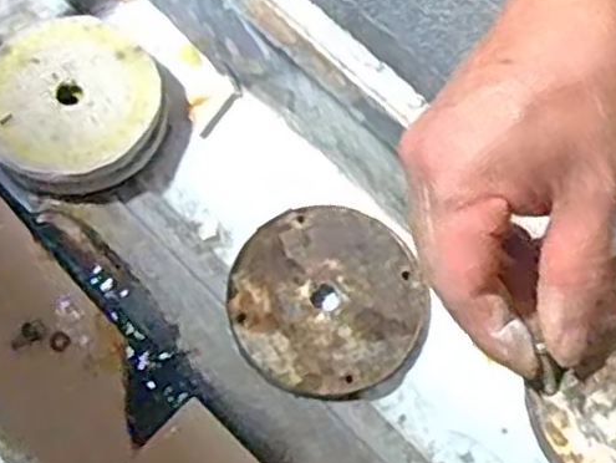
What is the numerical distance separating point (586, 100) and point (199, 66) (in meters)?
0.385

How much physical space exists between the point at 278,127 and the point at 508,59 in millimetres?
329

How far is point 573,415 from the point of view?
0.313m

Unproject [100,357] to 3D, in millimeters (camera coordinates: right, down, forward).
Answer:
(-130, 79, 544)

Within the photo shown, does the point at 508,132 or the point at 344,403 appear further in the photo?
the point at 344,403

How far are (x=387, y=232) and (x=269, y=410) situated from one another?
13.7cm

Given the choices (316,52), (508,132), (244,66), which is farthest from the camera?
(244,66)

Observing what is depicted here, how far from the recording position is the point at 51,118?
56.6 cm

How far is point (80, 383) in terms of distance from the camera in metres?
0.537

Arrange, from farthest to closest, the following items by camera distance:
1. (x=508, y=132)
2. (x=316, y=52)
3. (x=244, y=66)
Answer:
(x=244, y=66) > (x=316, y=52) > (x=508, y=132)

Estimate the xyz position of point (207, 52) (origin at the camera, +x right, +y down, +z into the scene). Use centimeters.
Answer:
(-7.2, -12.7, 62.4)

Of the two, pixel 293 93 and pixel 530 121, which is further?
pixel 293 93

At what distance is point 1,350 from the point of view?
0.542 meters

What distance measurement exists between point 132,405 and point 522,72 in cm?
34.2

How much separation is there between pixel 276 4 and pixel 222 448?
26.0cm

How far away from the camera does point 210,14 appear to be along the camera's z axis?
0.586 meters

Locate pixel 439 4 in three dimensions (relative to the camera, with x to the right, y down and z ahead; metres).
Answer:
(0.085, -0.146, 0.567)

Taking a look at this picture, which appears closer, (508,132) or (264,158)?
(508,132)

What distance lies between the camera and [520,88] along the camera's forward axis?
0.283 m

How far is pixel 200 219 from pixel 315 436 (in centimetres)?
16.4

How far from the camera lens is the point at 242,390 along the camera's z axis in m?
0.540

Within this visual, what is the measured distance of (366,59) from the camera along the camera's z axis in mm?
471

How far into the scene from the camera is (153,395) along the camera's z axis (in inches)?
21.08
